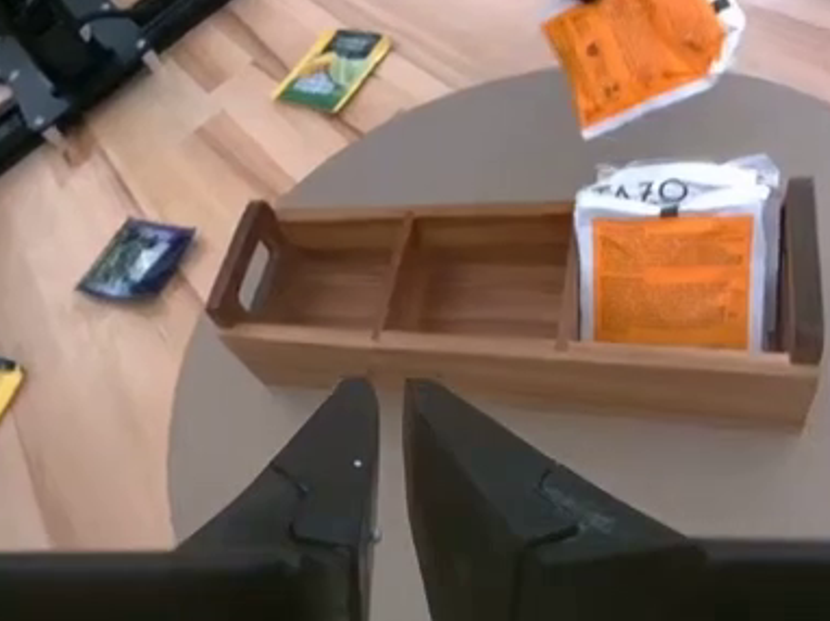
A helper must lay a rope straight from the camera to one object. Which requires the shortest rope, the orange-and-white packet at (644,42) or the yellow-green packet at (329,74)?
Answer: the orange-and-white packet
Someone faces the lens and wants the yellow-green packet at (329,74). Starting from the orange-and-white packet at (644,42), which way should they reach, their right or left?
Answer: right
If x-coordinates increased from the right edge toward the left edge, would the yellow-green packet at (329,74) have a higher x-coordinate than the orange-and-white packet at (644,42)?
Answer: yes
